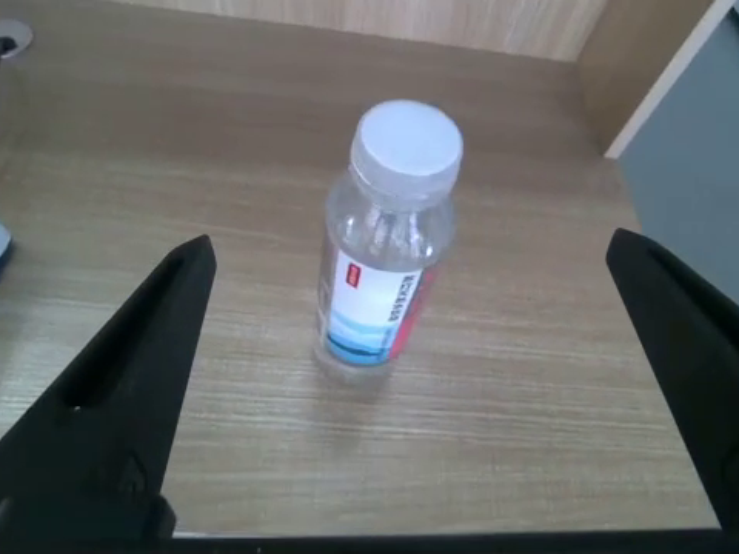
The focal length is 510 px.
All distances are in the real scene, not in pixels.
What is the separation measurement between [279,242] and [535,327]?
20.1 cm

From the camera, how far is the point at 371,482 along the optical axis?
0.981ft

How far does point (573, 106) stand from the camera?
0.503 metres

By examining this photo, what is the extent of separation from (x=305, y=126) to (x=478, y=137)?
161 millimetres

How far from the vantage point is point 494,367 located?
35.1 cm

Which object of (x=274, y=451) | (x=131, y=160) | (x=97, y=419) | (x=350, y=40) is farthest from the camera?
(x=350, y=40)

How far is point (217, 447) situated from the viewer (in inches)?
11.61

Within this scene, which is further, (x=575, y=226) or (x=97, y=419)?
(x=575, y=226)

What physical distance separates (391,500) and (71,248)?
0.275 m

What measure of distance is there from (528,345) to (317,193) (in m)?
0.203

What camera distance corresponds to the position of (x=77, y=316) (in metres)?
0.322

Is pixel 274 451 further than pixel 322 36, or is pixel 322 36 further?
pixel 322 36

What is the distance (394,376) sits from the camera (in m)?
0.337

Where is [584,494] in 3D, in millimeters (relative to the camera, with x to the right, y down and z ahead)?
(135, 137, 314)

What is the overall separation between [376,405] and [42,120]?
352mm

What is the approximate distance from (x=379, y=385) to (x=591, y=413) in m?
0.148

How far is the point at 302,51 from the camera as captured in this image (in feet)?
1.624

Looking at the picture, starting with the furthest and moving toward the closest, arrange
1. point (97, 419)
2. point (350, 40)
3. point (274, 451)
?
1. point (350, 40)
2. point (274, 451)
3. point (97, 419)

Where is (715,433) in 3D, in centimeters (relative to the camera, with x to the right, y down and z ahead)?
(5.9, 2.7, 8.6)

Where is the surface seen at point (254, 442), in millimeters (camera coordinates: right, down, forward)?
(-69, 99, 300)

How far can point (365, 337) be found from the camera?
256mm

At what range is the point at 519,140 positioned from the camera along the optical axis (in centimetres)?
47.5
